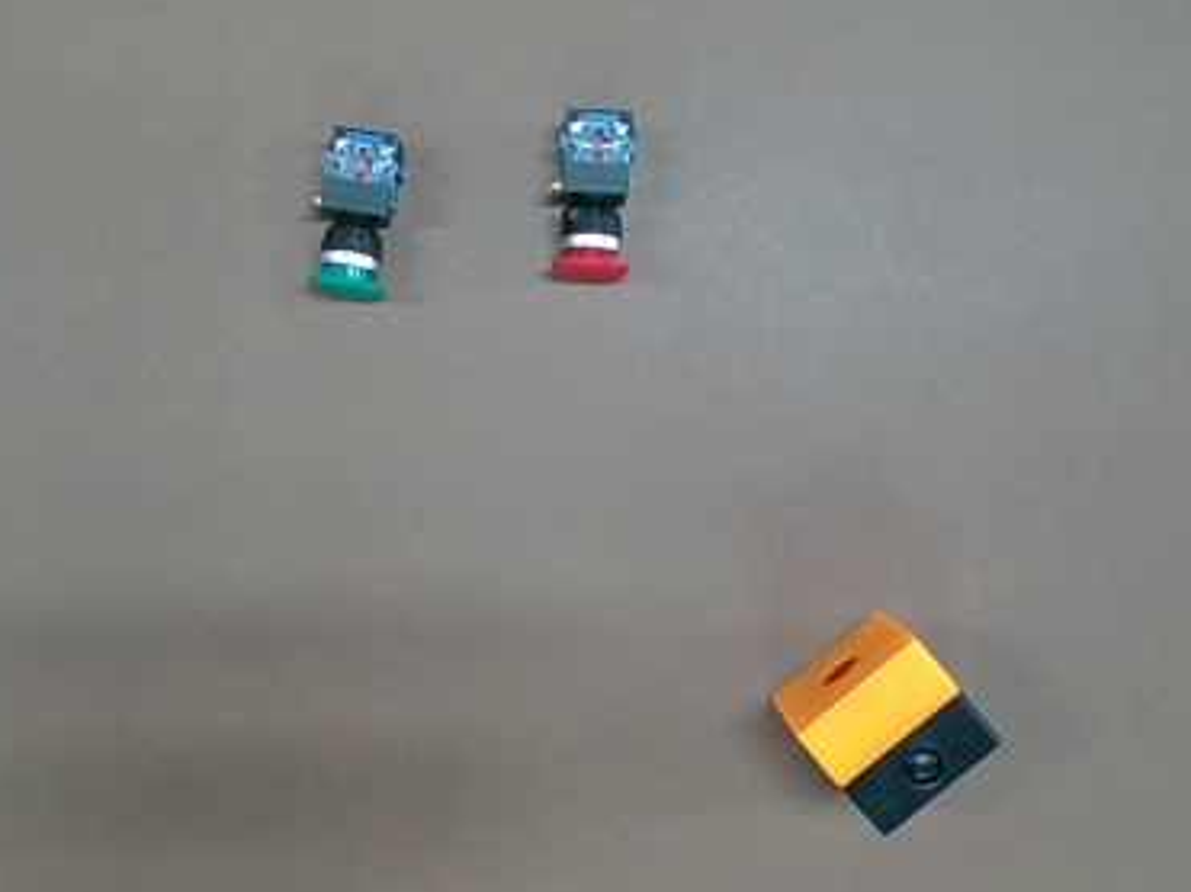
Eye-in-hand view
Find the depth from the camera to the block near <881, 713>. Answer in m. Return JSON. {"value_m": 0.569}
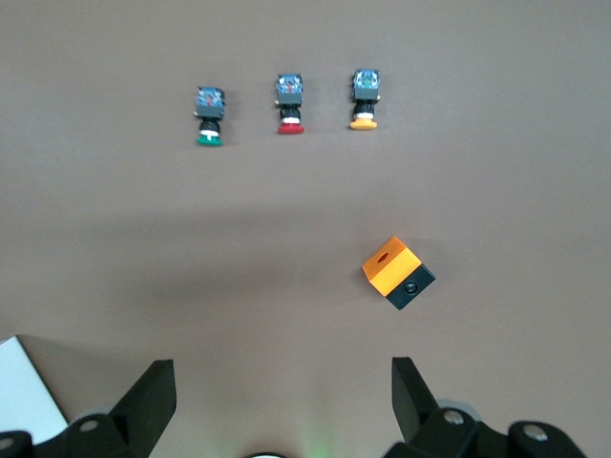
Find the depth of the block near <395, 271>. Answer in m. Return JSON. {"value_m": 0.518}
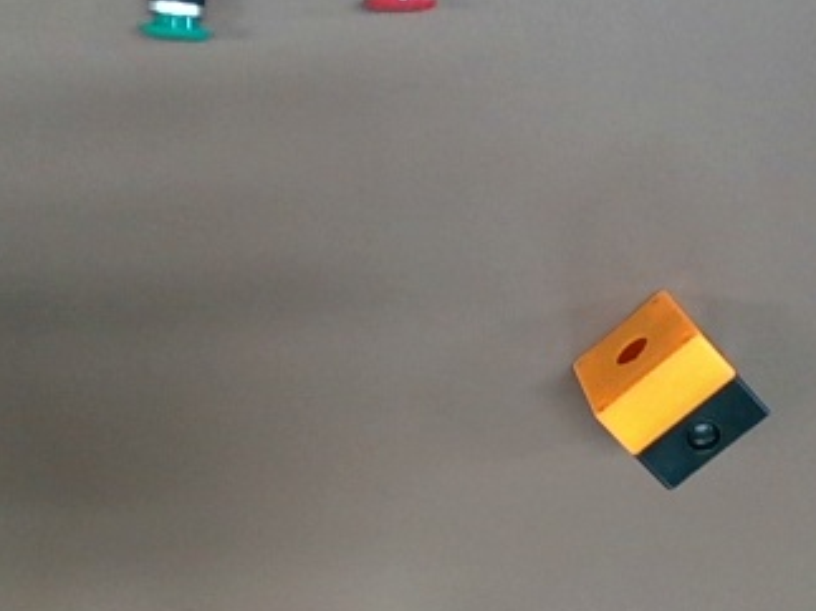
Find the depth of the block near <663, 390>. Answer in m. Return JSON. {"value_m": 0.523}
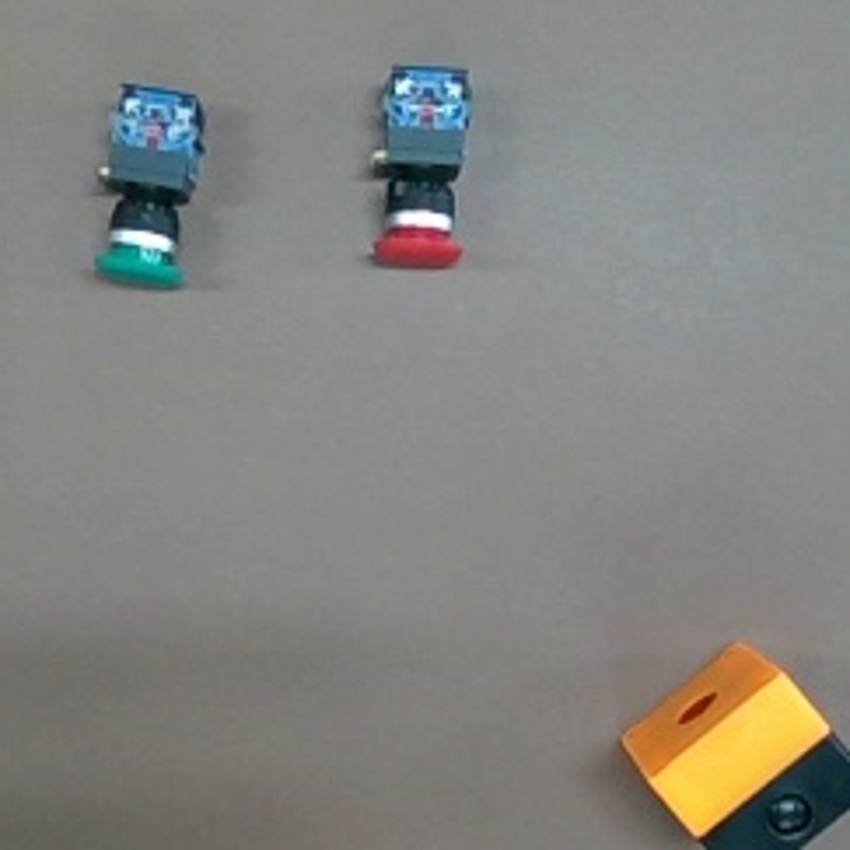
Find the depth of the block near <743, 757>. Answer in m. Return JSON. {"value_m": 0.555}
